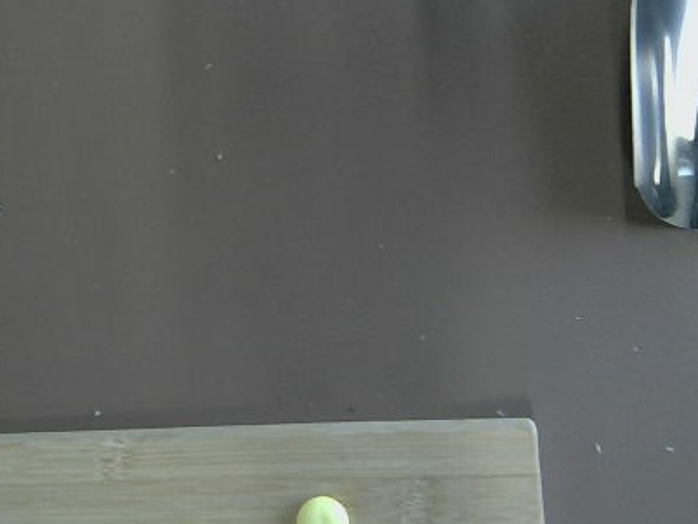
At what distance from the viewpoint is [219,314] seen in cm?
37.2

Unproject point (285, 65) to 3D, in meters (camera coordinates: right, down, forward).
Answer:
(-0.029, -0.090, 0.363)

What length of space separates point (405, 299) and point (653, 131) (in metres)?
0.125

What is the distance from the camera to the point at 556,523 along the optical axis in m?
0.351

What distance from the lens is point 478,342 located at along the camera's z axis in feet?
1.162

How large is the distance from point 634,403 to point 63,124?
0.289 metres

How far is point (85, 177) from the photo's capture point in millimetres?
380

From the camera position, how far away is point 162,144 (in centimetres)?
37.4

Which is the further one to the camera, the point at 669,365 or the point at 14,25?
the point at 14,25

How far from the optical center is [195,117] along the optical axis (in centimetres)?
37.1

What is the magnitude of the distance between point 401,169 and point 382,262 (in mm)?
43

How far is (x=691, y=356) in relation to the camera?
341 mm

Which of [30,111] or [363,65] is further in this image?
[30,111]

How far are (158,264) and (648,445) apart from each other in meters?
0.230

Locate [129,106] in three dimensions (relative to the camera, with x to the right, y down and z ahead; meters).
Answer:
(-0.104, -0.074, 0.375)

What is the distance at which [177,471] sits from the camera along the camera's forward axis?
360mm

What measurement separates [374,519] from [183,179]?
0.570 ft

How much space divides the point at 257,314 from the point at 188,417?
5.8 centimetres

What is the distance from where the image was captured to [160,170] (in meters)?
0.374

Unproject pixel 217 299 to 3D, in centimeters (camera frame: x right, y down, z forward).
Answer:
(-6.1, 1.7, 37.2)
